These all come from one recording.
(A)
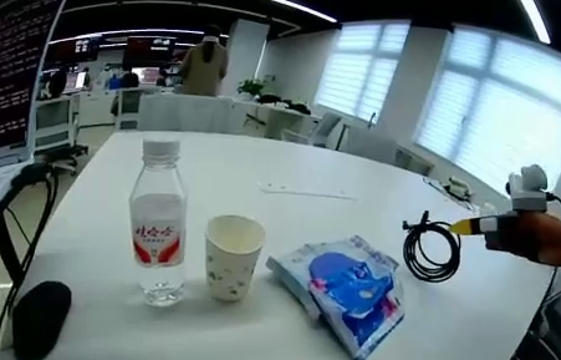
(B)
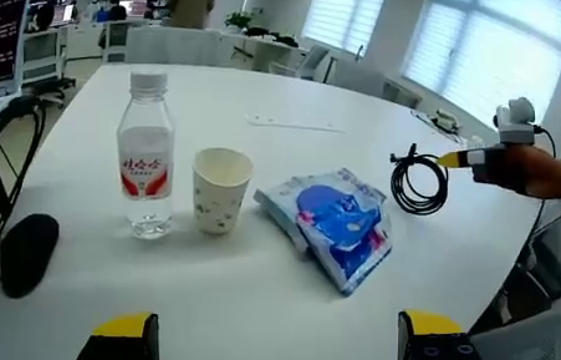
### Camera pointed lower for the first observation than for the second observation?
No

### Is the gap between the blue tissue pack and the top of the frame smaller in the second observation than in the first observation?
Yes

